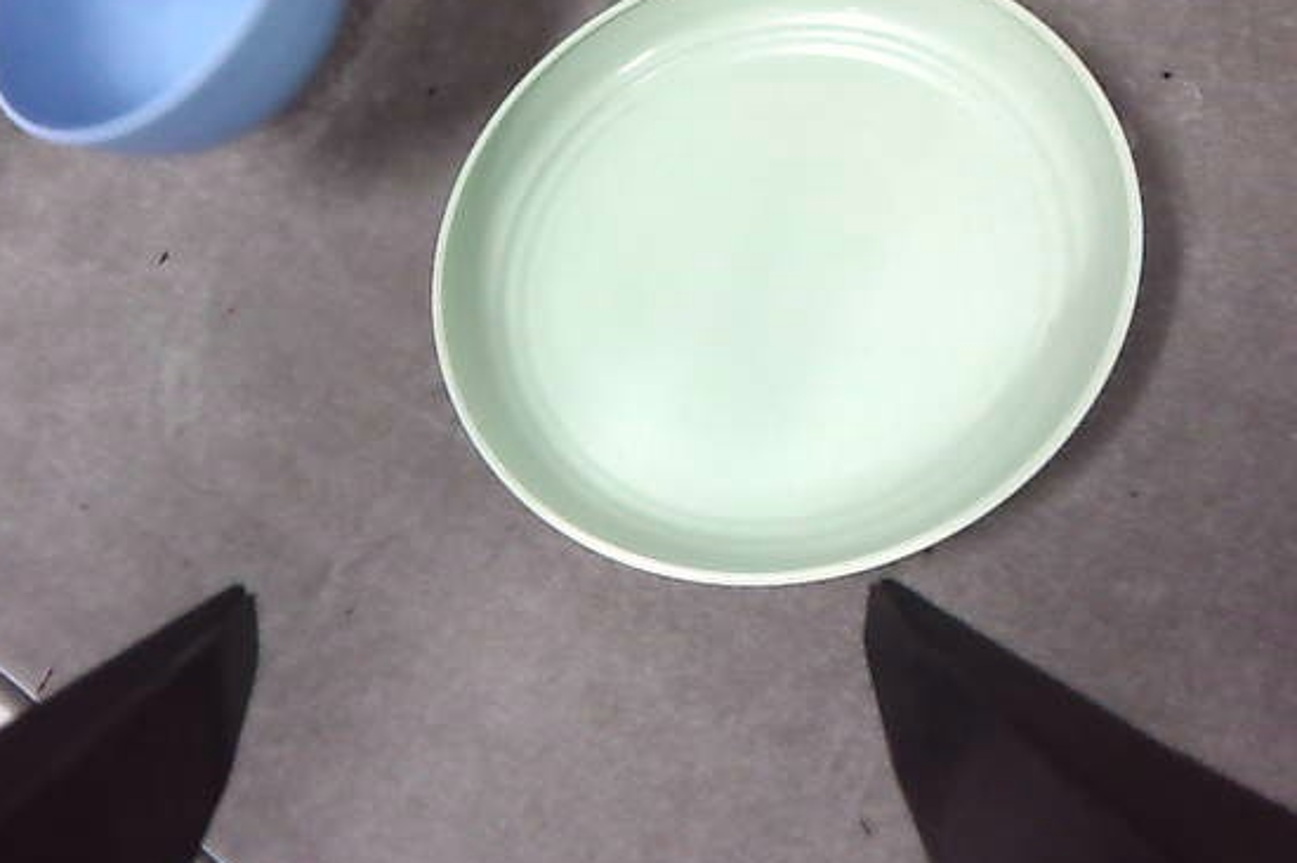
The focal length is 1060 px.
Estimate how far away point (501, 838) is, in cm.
29.2
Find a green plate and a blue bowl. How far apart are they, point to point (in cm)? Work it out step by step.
Green plate: at (786, 277), depth ~ 32.1 cm
Blue bowl: at (156, 24), depth ~ 39.0 cm
Offset across the image ~ 23.7 cm
Depth offset = 39.0 - 32.1 = 6.9 cm
Total distance = sqrt(offset across the image**2 + depth offset**2) = sqrt(23.7**2 + 6.9**2) = 24.7 cm
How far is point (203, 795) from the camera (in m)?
0.107
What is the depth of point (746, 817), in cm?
27.4
